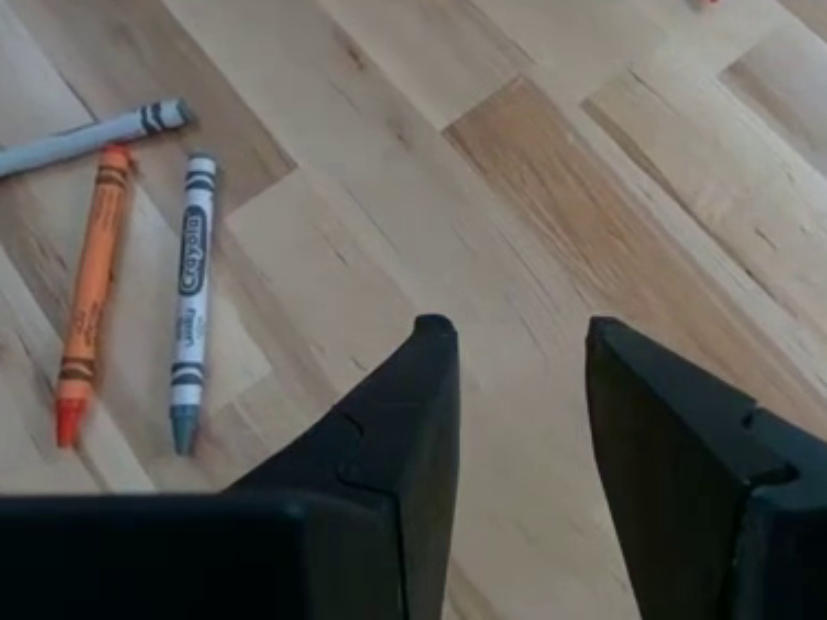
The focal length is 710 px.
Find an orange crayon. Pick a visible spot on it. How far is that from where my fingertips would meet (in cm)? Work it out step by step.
Where the fingertips would meet: at (533, 346), depth ≈ 10.9 cm
Orange crayon: at (115, 161), depth ≈ 22.6 cm
Ahead = object depth - fingertip depth = 22.6 - 10.9 = 11.7 cm
Right of the fingertips ≈ -12.2 cm
Down from the fingertips ≈ -3.9 cm
Straight-line distance = √(ahead² + right² + down²) = √(11.7² + (-12.2)² + (-3.9)²) = 17.3 cm
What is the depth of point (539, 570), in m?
0.19
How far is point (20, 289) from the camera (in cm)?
21.6
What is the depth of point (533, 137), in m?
0.24
